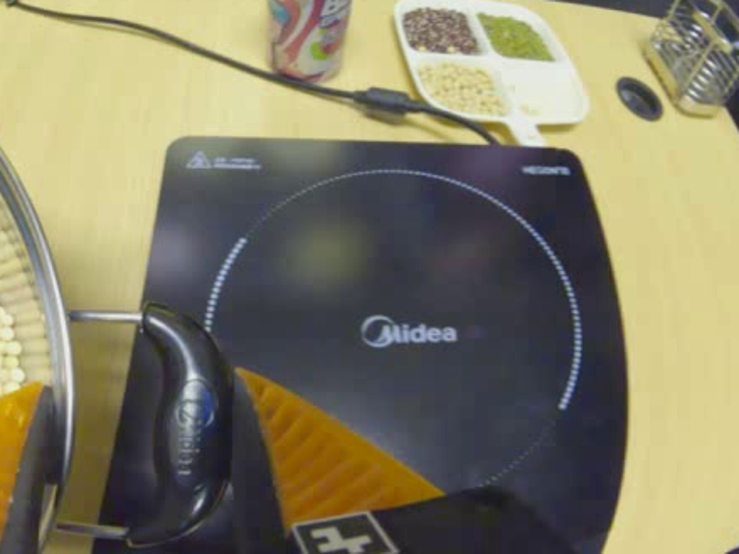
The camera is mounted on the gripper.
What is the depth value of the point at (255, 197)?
0.311 m.
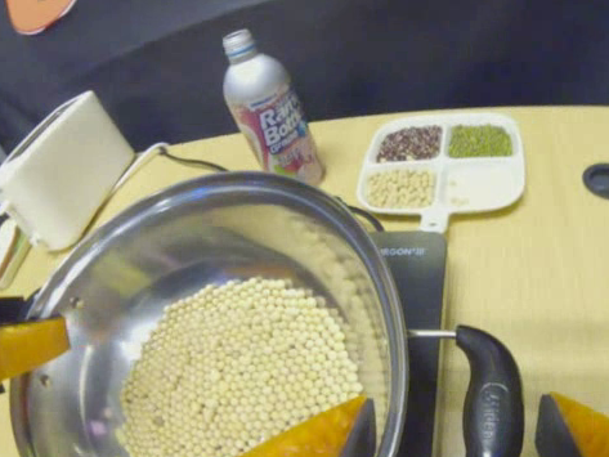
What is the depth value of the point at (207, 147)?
0.636 m.
